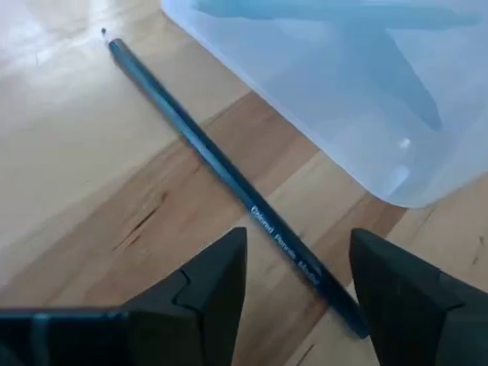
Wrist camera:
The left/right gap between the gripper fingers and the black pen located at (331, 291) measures 1 centimetre right.
